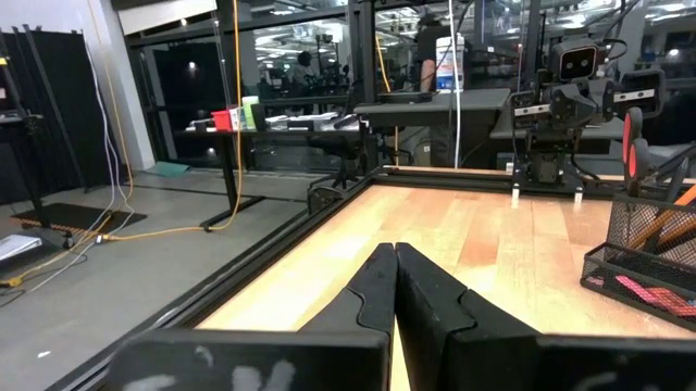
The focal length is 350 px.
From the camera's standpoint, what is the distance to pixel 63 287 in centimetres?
212.3

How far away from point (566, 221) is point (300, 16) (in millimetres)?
3988

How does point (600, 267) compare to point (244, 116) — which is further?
point (244, 116)

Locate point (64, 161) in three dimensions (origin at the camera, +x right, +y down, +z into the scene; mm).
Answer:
(-3326, -440, 4035)

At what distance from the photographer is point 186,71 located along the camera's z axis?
175.97 inches

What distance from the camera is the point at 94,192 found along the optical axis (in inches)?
162.28

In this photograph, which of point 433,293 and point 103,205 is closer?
point 433,293

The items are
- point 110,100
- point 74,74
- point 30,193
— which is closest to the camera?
point 30,193

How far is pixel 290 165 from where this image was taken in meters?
4.296

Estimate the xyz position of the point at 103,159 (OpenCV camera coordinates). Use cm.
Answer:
(-307.7, -49.8, 433.0)

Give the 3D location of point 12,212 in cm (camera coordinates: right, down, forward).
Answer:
(-330.9, 12.9, 340.1)

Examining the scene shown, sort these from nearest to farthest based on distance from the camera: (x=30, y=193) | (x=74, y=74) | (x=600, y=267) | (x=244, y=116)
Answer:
(x=600, y=267) → (x=244, y=116) → (x=30, y=193) → (x=74, y=74)

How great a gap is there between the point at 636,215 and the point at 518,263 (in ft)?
0.459

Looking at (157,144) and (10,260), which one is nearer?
(10,260)

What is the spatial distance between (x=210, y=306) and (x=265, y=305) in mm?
63

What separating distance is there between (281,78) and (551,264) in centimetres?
411.5

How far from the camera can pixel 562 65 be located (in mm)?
504

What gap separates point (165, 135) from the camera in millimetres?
4912

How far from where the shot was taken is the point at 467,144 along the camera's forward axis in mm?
1079

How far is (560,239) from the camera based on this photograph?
0.517m

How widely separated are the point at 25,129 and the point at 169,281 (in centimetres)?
144.7

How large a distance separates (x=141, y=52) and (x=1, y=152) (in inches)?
80.04

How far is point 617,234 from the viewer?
1.351 ft
